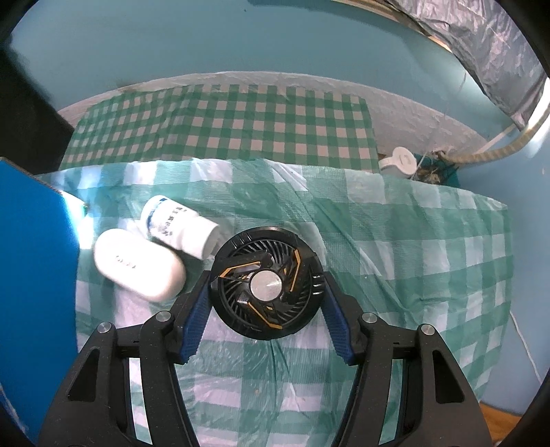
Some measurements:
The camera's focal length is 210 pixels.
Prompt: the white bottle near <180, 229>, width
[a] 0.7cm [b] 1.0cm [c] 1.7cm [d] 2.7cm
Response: d

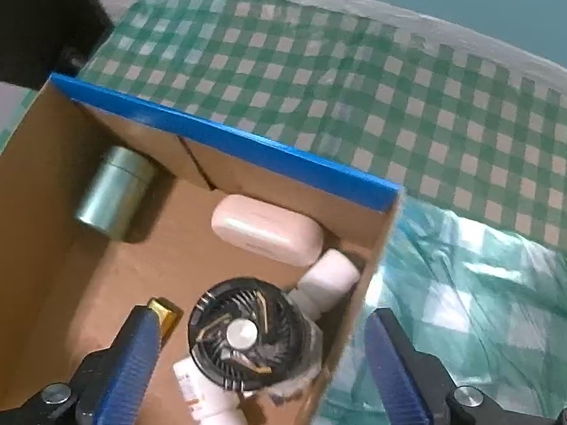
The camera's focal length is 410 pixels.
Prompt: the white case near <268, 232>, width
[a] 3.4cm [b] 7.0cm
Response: a

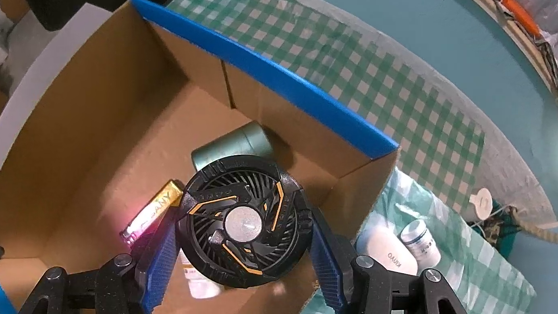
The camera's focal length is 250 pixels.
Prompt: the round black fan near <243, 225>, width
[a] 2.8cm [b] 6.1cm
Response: b

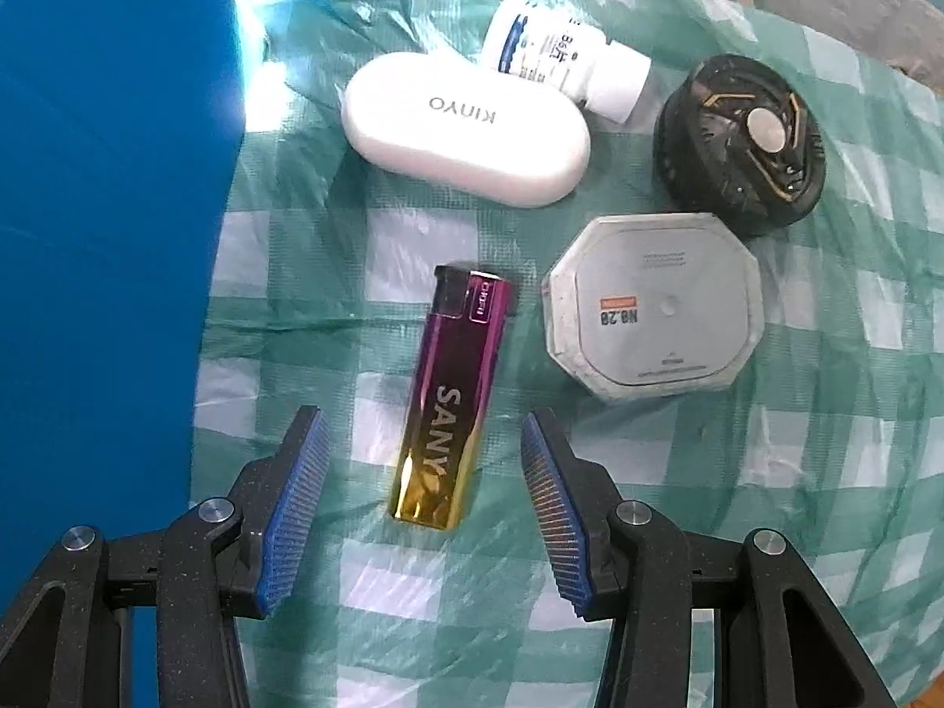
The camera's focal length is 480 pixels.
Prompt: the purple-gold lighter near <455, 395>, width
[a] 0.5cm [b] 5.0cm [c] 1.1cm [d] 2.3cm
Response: d

